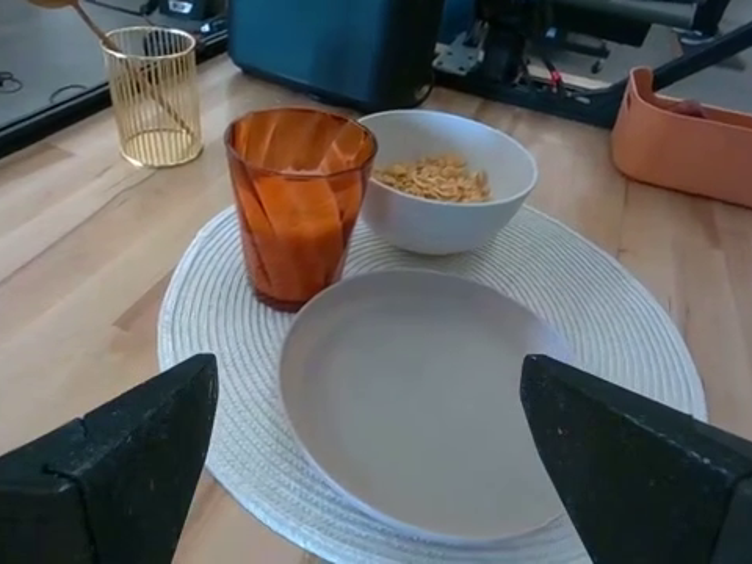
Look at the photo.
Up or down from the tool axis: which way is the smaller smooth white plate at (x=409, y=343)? down
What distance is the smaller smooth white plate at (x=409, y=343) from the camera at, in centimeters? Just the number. 32.9
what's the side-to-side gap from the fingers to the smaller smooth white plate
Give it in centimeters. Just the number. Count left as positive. -4.3
